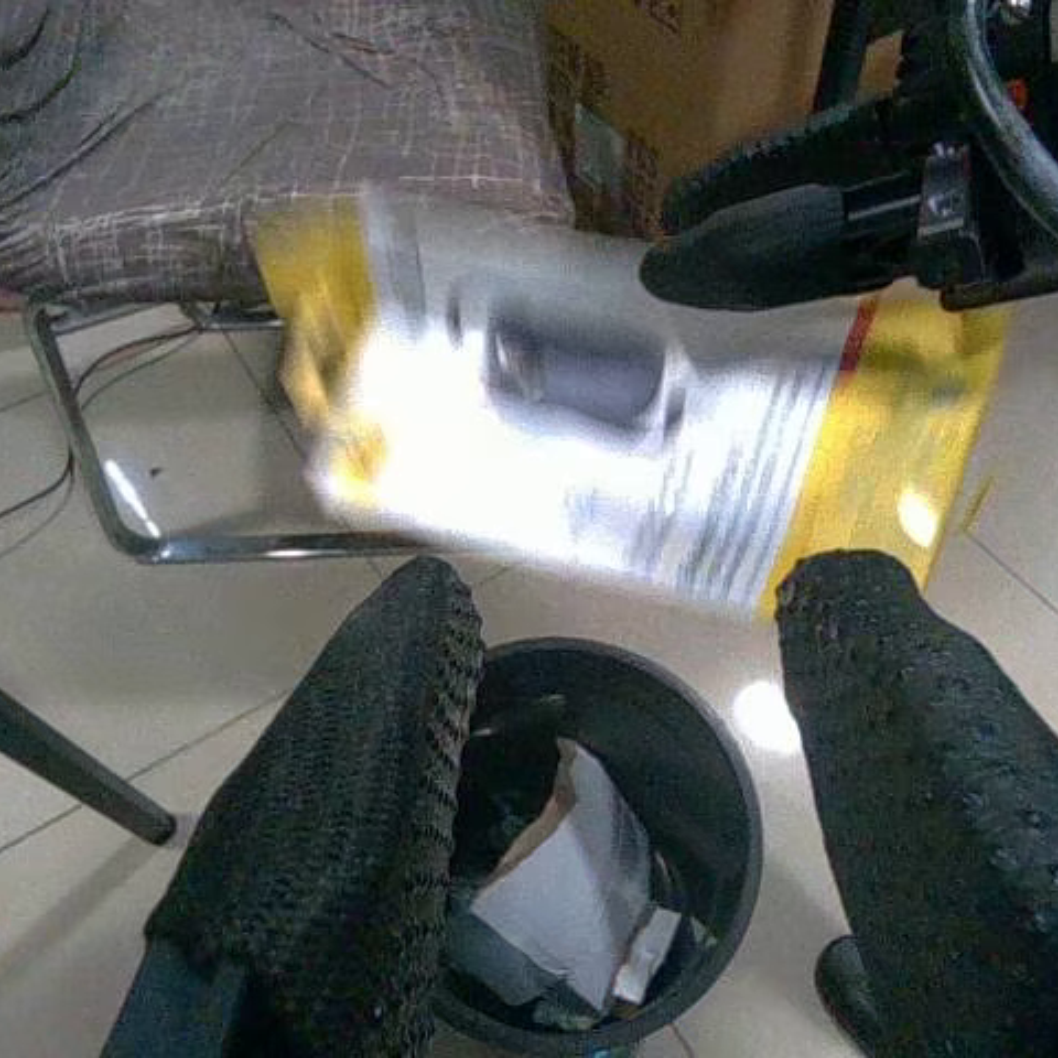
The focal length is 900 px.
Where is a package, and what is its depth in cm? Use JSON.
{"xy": [499, 395], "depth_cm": 26.0}
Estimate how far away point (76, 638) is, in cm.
90.3
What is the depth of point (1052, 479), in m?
0.99
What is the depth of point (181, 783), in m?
0.83
